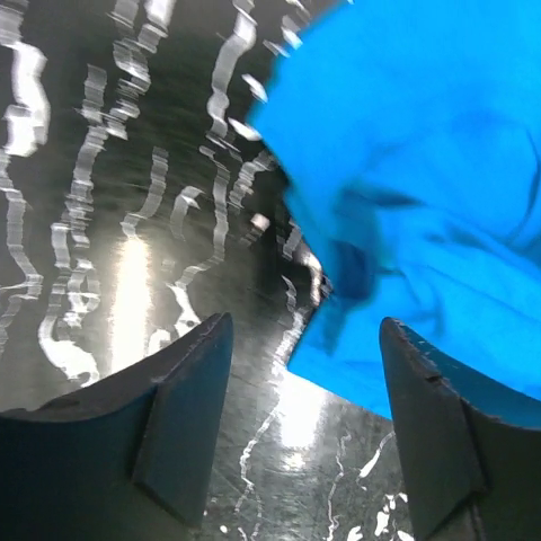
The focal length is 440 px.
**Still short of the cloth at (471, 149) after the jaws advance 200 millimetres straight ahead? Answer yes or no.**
no

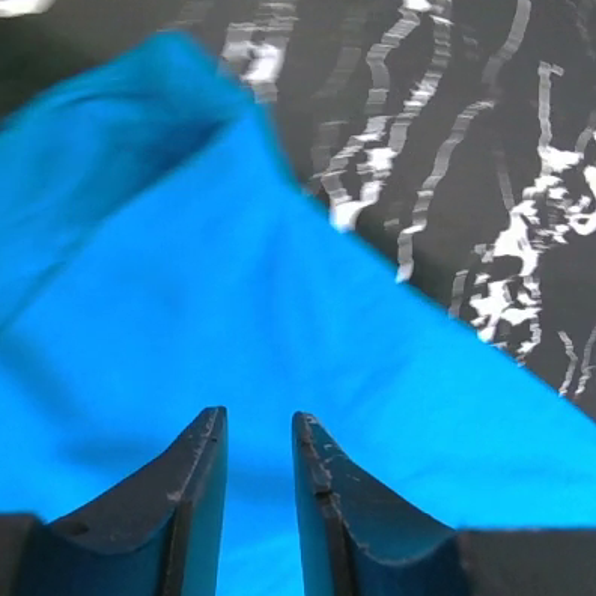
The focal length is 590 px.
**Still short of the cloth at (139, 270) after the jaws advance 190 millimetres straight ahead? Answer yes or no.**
no

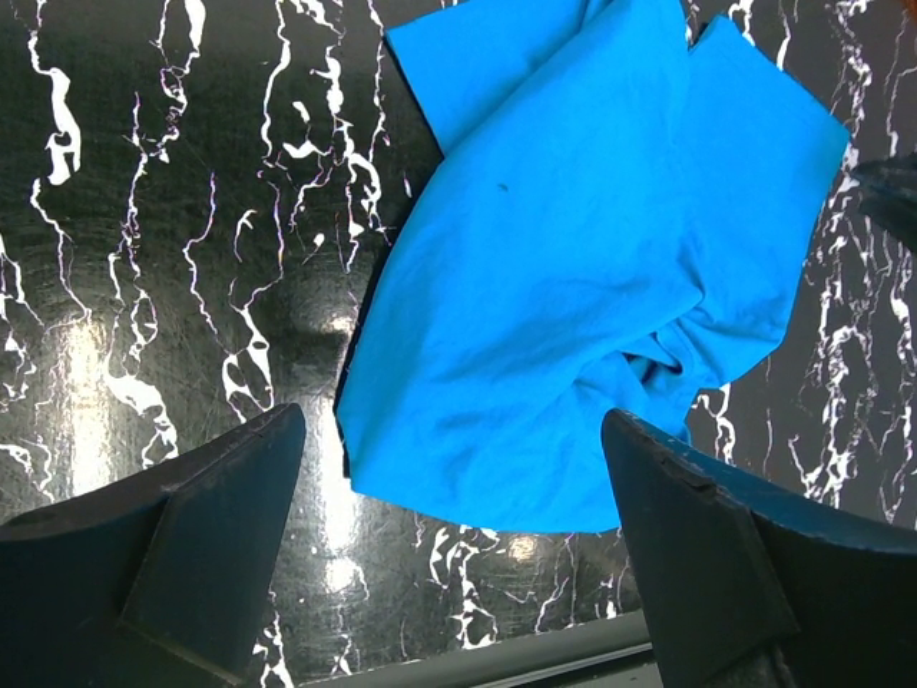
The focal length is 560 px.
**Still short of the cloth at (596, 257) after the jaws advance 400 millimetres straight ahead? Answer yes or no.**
no

